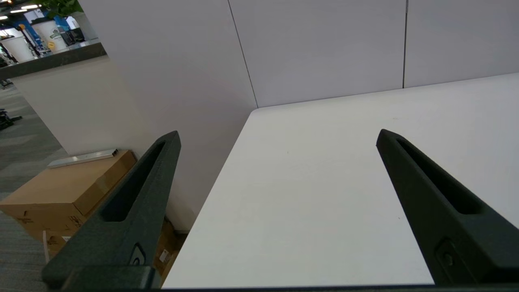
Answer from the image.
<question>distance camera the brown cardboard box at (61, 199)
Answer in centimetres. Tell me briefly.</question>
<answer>The brown cardboard box at (61, 199) sits about 90 cm away.</answer>
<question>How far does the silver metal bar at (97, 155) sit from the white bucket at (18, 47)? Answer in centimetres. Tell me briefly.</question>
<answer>Around 53 cm, point to point.</answer>
